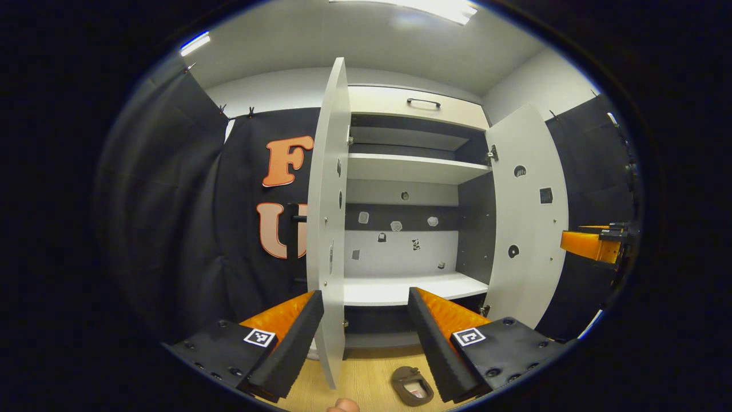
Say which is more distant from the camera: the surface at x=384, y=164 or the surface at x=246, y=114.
The surface at x=246, y=114
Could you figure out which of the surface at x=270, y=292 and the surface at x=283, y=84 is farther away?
The surface at x=283, y=84
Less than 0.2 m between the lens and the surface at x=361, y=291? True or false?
False
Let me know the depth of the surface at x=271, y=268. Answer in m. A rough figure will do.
0.79 m
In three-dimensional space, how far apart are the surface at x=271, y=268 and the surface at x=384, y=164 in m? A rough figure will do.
0.77 m
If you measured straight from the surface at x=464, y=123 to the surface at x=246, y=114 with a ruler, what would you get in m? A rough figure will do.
1.27 m
